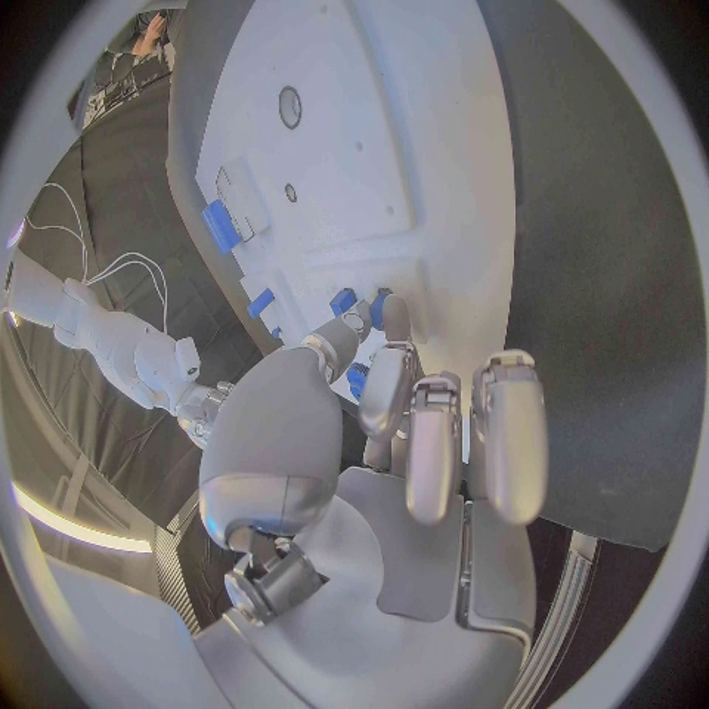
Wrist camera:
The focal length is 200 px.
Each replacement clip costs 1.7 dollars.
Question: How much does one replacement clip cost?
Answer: 1.7 dollars

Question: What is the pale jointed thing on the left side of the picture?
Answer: It is a white robotic arm.

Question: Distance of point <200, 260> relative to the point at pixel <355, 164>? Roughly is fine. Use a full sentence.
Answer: The segment joining the point at pixel <355, 164> and point <200, 260> has a length of 45 inches.

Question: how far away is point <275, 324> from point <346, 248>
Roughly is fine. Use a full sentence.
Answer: In the real scene, point <346, 248> and point <275, 324> are separated by 9 inches, point to point.

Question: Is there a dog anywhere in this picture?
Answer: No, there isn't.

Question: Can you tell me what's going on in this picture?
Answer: A grey robotic hand reaches toward small blue pieces on a smooth white surface, with another robotic arm and dark fabric nearby.

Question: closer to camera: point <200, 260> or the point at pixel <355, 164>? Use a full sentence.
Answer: Of point <200, 260> and the point at pixel <355, 164>, the camera is closer to the point at pixel <355, 164>.

